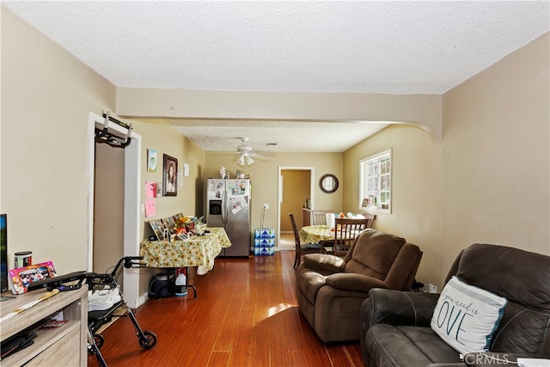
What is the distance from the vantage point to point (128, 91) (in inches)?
118

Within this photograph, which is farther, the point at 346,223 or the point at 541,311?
the point at 346,223

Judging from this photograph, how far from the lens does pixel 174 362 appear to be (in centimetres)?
242

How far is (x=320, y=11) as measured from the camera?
1.66 meters

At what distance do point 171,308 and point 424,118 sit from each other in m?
3.44

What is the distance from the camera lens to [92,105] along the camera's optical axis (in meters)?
2.55

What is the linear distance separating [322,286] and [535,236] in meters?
1.62

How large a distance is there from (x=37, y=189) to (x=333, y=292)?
231 cm

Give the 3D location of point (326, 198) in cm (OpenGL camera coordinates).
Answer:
(122, -36, -726)

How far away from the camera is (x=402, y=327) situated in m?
2.03

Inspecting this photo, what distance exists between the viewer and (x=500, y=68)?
2268 millimetres

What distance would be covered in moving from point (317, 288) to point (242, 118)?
177 centimetres

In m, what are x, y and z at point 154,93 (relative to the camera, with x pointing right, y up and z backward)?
(-1.17, 0.87, -2.99)

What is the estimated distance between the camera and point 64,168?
2.20 m

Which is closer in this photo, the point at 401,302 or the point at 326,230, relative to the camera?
the point at 401,302

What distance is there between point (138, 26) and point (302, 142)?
14.2 feet

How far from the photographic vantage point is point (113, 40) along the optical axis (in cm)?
203

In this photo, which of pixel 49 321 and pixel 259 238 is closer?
pixel 49 321

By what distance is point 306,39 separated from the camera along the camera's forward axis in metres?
1.96

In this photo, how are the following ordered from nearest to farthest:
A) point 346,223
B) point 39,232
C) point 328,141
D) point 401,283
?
point 39,232 → point 401,283 → point 346,223 → point 328,141

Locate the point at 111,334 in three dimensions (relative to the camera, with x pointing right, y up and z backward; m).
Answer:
(-1.53, -1.41, -2.89)

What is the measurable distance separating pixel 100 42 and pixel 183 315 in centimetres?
270

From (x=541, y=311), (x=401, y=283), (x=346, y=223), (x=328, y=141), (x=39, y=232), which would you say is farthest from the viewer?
(x=328, y=141)
